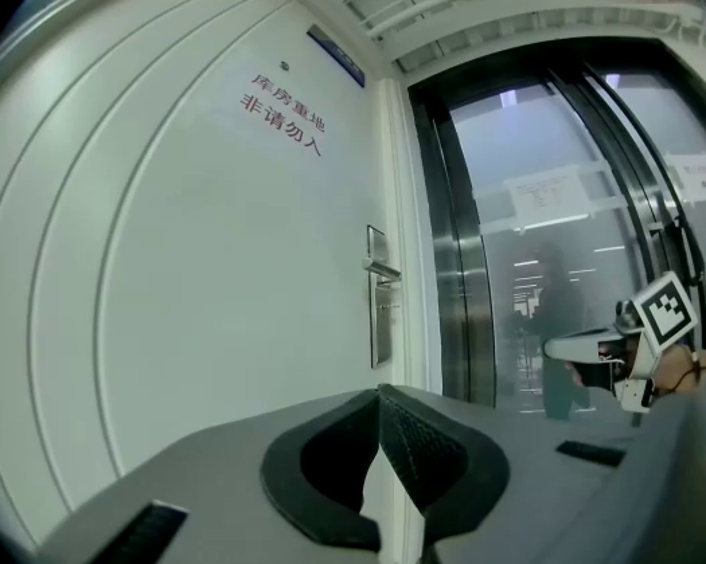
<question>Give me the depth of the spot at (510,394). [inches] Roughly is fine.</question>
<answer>Roughly 23 inches.</answer>
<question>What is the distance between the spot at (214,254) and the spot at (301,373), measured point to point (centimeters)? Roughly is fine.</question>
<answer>~21 centimeters</answer>
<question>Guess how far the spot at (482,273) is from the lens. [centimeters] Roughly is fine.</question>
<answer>75 centimeters from the camera.</answer>
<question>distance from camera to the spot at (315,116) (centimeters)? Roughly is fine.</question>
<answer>Somewhere near 40 centimeters.</answer>
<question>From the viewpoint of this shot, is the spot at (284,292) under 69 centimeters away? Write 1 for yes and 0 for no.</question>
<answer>1</answer>
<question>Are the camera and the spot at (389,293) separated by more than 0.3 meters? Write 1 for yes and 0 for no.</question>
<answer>1</answer>
